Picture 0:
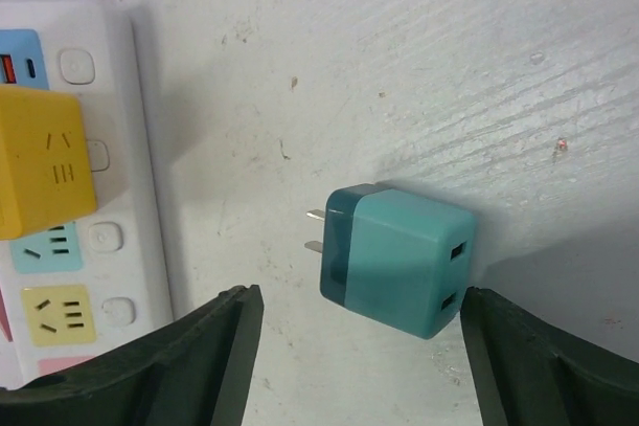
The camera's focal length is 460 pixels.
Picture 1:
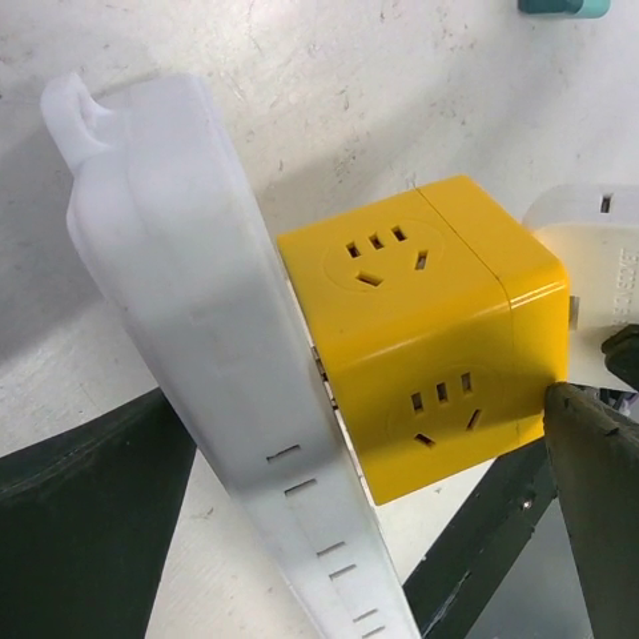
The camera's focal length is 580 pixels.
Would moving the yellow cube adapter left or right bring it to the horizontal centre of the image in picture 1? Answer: Left.
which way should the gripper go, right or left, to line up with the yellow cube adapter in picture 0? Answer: Left.
